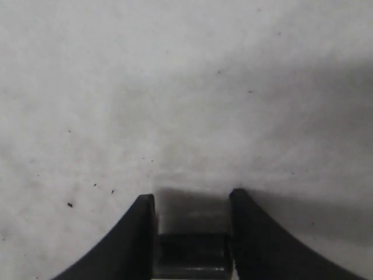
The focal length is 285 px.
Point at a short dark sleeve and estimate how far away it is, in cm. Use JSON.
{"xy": [192, 253], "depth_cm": 11.4}
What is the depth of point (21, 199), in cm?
14.7
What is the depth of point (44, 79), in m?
0.123
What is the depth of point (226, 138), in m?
0.106
